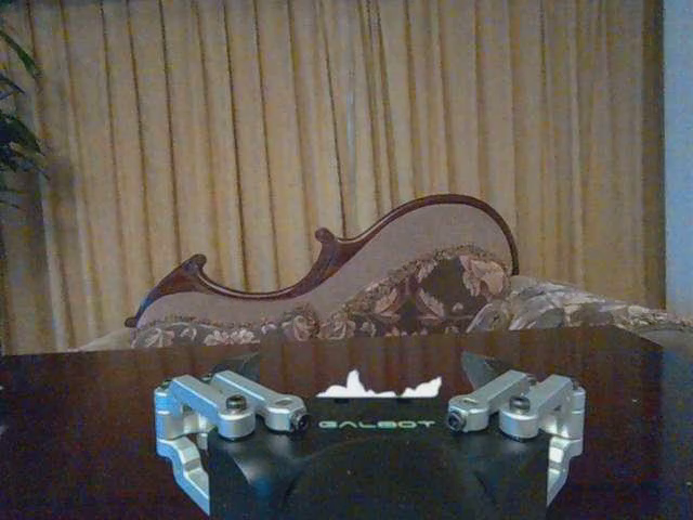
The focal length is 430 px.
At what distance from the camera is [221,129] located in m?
2.291

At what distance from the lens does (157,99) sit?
229.4cm

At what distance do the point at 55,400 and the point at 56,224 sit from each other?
7.605 feet

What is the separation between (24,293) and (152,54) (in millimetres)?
1532

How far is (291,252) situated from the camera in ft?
7.717

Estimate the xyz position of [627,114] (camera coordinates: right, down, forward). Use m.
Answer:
(1.518, -0.789, 2.226)

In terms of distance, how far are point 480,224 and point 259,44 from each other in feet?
4.959

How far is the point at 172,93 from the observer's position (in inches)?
90.10

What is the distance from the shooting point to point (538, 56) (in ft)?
7.316

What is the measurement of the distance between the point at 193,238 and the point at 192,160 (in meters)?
0.427

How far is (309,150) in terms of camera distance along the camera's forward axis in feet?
7.481

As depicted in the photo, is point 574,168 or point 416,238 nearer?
point 416,238

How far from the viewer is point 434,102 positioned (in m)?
2.266

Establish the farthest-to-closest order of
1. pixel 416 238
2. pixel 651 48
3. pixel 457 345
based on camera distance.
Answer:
pixel 651 48 → pixel 416 238 → pixel 457 345

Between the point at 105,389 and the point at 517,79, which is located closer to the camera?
the point at 105,389

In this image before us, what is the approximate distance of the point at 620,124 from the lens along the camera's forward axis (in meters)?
2.236

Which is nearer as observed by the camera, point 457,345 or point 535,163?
point 457,345

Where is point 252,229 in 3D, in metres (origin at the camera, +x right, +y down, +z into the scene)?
(-0.488, -0.186, 2.341)

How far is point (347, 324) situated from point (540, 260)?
4.488ft

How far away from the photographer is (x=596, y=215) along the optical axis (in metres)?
2.276

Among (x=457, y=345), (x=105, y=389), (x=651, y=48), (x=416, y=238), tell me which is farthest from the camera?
(x=651, y=48)

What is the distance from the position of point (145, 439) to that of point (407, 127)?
2.168 m

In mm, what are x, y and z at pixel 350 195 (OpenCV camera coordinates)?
(49, -365, 2301)
